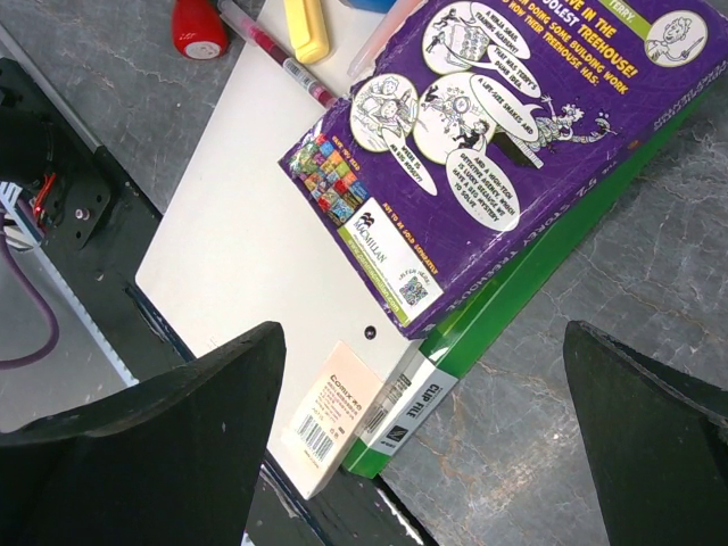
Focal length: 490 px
Operator: Would the purple book be in the half of this photo touching the neighbouring image if the neighbour went on the right?
Robot: yes
Operator: A person stands in front of the camera, facing it. Which of their hands, right or left, is nearer to the purple book?
Robot: left
